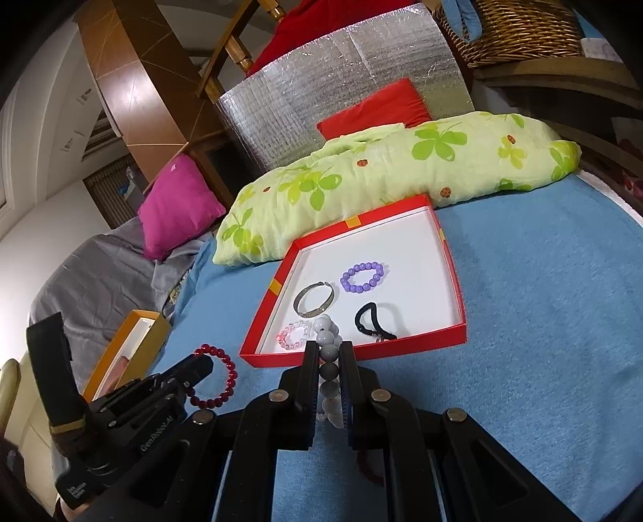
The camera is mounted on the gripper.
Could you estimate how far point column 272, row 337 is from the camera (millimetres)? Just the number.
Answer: 339
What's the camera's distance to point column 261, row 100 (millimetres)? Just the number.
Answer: 806
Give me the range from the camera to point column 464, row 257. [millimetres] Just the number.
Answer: 274
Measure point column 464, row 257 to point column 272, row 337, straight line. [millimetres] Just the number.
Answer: 279
